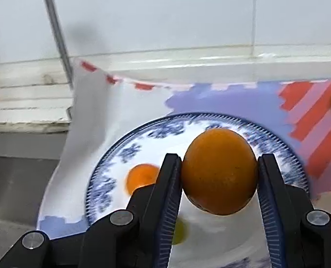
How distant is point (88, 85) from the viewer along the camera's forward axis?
341 millimetres

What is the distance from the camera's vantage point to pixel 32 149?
0.40 meters

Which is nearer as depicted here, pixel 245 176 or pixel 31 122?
pixel 245 176

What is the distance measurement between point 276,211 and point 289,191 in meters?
0.01

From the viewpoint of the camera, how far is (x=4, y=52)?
1.384ft

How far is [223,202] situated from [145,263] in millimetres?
47

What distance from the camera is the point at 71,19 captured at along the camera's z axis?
1.234ft

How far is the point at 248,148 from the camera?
116 mm

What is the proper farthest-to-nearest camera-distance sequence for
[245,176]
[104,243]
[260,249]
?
[260,249] > [245,176] > [104,243]

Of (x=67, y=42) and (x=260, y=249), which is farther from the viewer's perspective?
(x=67, y=42)

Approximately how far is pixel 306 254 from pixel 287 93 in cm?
35.3

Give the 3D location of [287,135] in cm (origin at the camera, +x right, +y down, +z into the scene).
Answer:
(14.3, 0.4, 33.5)

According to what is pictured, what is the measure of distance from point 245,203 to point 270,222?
27mm

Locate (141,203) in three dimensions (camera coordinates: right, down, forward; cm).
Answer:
(-0.8, 2.3, 9.6)

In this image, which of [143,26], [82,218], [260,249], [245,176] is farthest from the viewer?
[143,26]

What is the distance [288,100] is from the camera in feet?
1.24

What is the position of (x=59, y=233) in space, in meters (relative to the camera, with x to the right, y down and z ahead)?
(-0.116, 0.110, 0.300)

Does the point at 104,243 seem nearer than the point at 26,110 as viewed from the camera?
Yes

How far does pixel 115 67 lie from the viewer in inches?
16.21

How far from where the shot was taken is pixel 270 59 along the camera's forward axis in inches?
15.15

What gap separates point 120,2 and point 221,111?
0.19 metres

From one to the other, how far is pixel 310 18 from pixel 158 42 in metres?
0.21

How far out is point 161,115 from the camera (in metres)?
0.39
